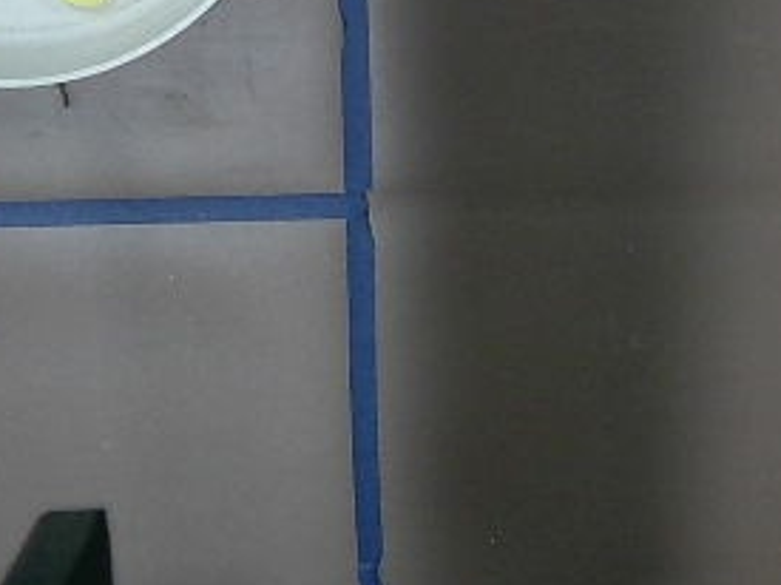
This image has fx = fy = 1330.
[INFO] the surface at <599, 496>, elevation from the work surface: 0 mm
